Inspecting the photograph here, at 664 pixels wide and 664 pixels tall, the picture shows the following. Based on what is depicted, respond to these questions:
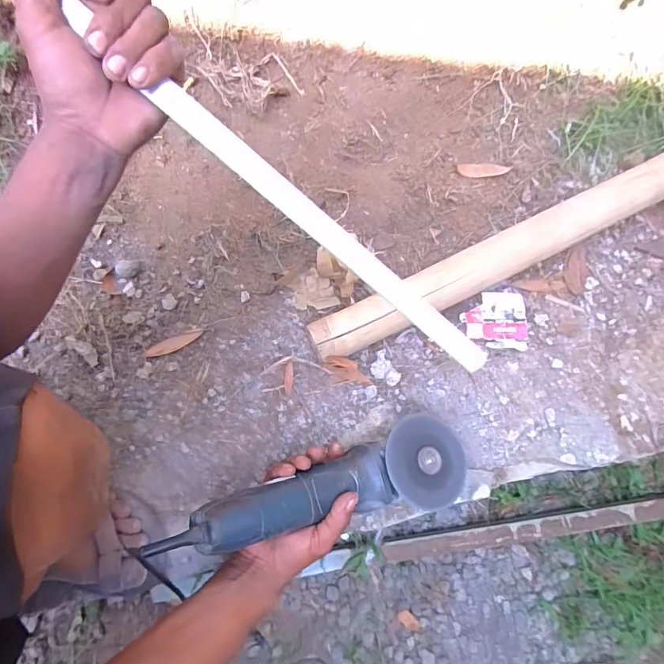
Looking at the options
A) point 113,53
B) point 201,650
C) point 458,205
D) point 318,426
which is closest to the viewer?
point 113,53

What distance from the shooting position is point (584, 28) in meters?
0.676

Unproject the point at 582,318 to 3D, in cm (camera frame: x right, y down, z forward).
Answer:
(32.3, -1.8, 62.5)

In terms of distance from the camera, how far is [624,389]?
603 mm

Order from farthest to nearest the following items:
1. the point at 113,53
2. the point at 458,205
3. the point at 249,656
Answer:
1. the point at 249,656
2. the point at 458,205
3. the point at 113,53

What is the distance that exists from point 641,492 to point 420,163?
2.913 feet

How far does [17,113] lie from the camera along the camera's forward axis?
0.565 metres

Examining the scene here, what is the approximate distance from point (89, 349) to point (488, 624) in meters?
0.955

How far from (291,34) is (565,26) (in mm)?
390

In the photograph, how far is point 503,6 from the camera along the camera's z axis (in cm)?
65.0

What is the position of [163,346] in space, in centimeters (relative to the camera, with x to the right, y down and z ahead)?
(-22.0, 1.9, 55.9)

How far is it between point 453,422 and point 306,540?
9.34 inches

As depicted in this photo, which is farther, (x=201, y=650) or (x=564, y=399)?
(x=564, y=399)

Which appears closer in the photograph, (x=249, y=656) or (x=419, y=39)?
(x=419, y=39)

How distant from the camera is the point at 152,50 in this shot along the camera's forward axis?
0.932ft

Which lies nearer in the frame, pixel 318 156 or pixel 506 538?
pixel 318 156

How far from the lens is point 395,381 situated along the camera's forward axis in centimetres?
57.5

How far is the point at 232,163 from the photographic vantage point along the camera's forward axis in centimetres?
32.7

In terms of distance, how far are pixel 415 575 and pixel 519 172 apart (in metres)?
0.810

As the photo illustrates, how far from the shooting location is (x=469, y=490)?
1.831 ft

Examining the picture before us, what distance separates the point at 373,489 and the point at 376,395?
0.128 m

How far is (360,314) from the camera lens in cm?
55.0

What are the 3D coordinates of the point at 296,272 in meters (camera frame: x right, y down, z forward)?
(-0.051, -0.079, 0.597)
